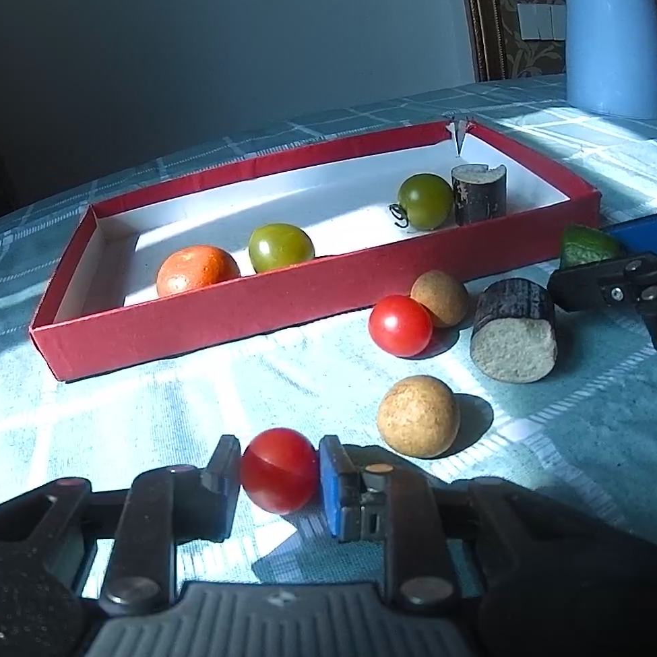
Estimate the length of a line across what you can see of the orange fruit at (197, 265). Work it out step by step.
Physical size ≈ 3.9 cm
Endpoints: (157, 276), (232, 257)
Size in pixels = sqrt((232 - 157)^2 + (276 - 257)^2) = 77 px
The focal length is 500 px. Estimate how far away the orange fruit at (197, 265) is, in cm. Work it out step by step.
Depth = focal length * physical size / size in pixels = 500 * 3.9 / 77 = 25.3 cm
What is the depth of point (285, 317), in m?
0.241
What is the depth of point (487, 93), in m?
0.641
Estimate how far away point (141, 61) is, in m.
1.036
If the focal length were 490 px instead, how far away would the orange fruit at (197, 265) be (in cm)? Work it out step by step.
Depth = focal length * physical size / size in pixels = 490 * 3.9 / 77 = 24.8 cm
